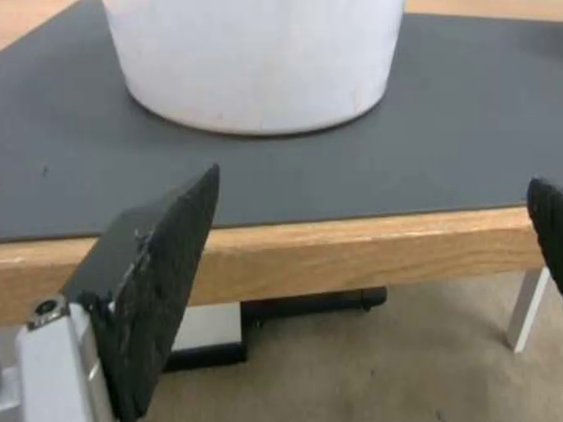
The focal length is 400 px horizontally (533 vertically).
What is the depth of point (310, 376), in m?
1.127
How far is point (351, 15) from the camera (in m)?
0.232
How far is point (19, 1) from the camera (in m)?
0.442
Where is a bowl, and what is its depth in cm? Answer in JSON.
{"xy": [251, 16], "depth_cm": 21.3}
